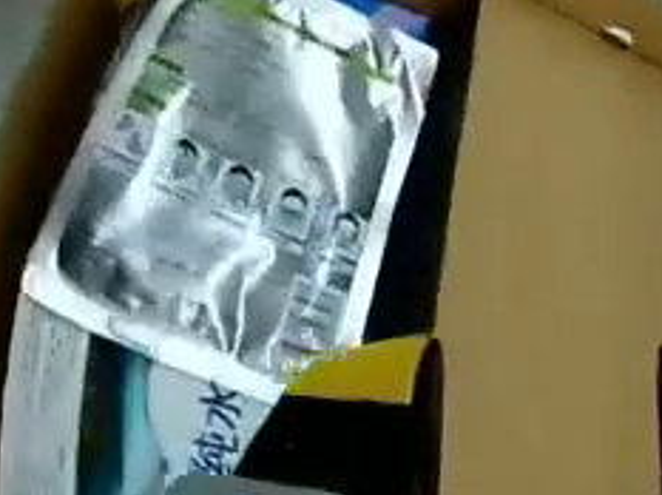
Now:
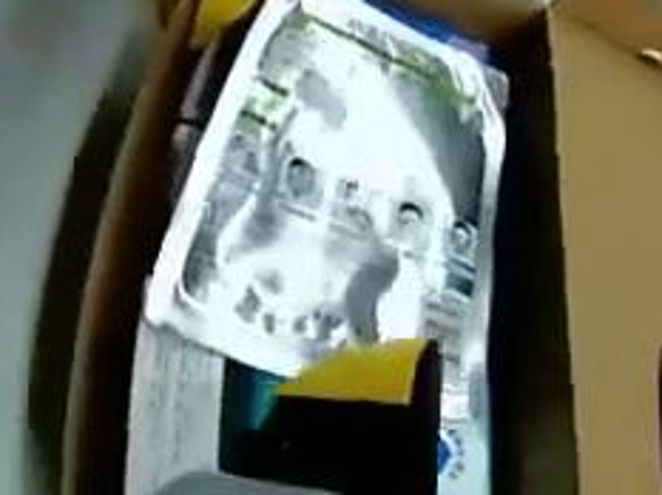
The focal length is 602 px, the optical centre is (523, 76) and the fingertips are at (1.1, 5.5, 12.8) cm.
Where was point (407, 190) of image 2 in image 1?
[294, 175]
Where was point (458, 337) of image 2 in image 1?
[329, 334]
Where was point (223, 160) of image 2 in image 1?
[108, 140]
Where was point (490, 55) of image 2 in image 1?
[425, 29]
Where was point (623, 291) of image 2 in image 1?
[532, 291]
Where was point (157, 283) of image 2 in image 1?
[34, 258]
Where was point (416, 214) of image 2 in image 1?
[299, 201]
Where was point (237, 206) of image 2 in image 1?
[118, 187]
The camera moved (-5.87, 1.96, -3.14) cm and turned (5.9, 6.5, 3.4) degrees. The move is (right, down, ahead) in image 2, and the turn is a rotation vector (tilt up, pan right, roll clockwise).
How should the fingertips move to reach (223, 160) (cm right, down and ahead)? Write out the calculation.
Match in image 1: (108, 140)
Lens distortion: too large to triangulate
Depth by eye ≈ 18.1 cm
Right of the camera ≈ -10.0 cm
Down from the camera ≈ 2.8 cm
From the fingertips = (right, down, depth) - fingertips = (-10.0, 2.8, 18.1) - (1.1, 5.5, 12.8) = (-11.1, -2.7, 5.3) cm
Would closing now pinch that exact spot? no
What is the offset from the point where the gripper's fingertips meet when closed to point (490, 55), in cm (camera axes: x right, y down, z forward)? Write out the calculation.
Match in image 1: (425, 29)
Lens distortion: small
Without the rotation = (425, 29) rotated by (-5.9, -6.5, -3.4) degrees = (353, 99)
Parallax in x = 353 - 490 = -137 px
Pixels from centre = 353 - 523 = -170 px
Depth = (focal length × move right - pixels from centre × move ahead) / parallax = (602 × (-5.87) - (-170) × (-3.14)) / (-137) = (-3533.74 - 533.8) / (-137) = -4067.54 / (-137) = 29.7 cm
Right of the camera = (x - centre x) × depth / focal length = (490 - 523) × 29.7 / 602 = -1.6 cm
Down from the camera = (y - centre y) × depth / focal length = (55 - 76) × 29.7 / 602 = -1.0 cm
From the fingertips = (right, down, depth) - fingertips = (-1.6, -1.0, 29.7) - (1.1, 5.5, 12.8) = (-2.7, -6.5, 16.9) cm
Would closing now pinch that exact spot? no
